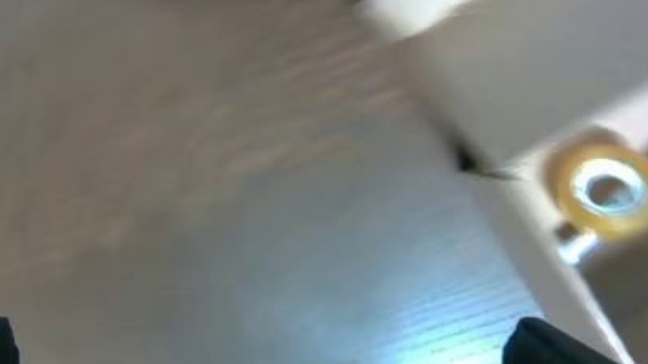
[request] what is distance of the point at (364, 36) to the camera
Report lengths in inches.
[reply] 14.3 in
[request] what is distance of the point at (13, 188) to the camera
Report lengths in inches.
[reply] 14.6 in
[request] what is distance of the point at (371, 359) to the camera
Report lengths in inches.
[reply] 14.6 in
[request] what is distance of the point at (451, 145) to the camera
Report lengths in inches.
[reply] 14.4 in
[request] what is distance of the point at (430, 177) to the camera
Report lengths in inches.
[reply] 14.4 in
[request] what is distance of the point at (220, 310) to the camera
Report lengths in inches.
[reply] 14.6 in
